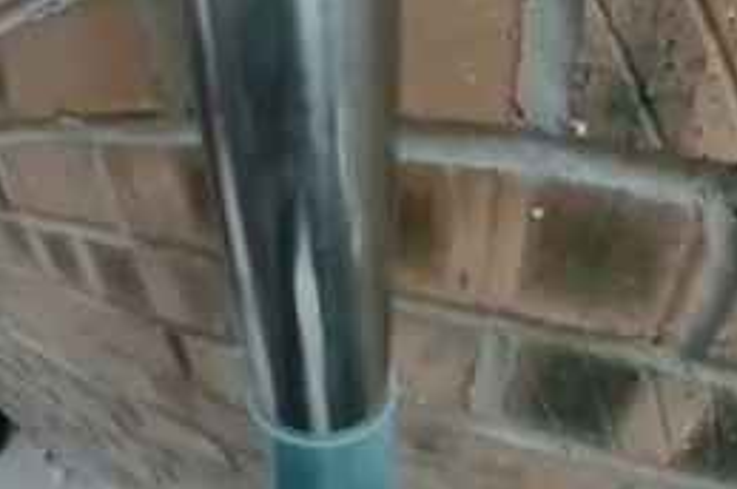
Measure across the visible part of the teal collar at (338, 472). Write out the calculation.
True size ≈ 2.5 cm
Opposite edges: (271, 478), (388, 468)
Apparent size = √((388 - 271)² + (478 - 468)²) = 117 px
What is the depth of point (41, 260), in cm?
28.6
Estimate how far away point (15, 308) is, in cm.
39.4
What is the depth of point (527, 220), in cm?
11.8
